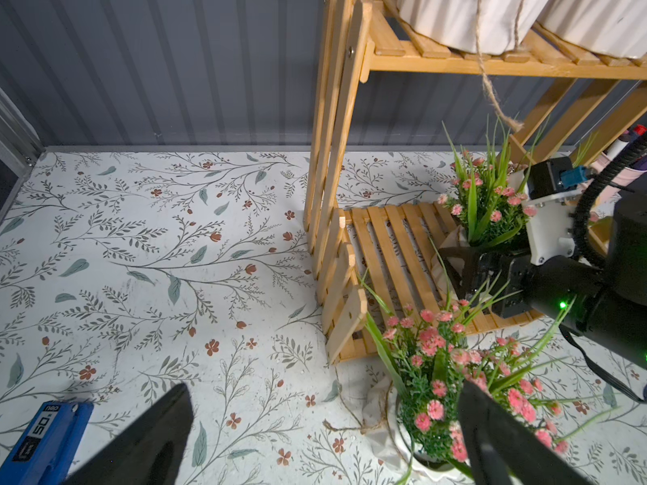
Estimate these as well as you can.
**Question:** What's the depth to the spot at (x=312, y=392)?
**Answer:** About 31.1 centimetres

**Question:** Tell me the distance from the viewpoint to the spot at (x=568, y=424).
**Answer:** About 32.9 centimetres

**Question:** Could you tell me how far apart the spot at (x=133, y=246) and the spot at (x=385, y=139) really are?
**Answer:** About 50.2 centimetres

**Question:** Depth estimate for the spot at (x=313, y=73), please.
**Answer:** About 45.9 centimetres

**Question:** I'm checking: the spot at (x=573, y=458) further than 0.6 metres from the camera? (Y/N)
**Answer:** N

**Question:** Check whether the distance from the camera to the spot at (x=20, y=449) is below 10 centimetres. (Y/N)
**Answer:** N

